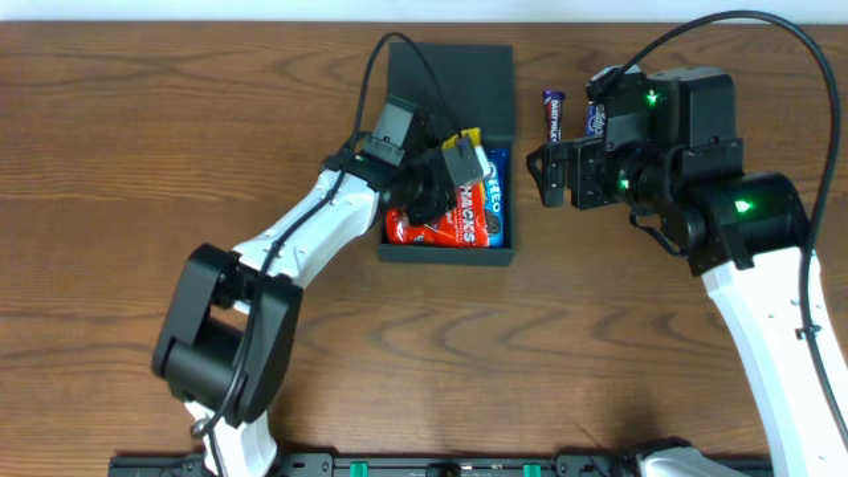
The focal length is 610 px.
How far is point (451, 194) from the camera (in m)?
0.788
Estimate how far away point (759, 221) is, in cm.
42.6
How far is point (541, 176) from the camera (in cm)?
64.0
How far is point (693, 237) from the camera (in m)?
0.440
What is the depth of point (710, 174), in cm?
47.6
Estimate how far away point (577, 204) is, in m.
0.593
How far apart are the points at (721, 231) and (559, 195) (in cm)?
20.4
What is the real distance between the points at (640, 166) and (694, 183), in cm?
6.9
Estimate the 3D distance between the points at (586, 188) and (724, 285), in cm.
18.2
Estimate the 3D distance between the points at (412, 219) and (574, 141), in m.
0.284
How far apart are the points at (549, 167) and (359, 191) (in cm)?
18.8
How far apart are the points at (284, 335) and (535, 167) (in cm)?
32.9
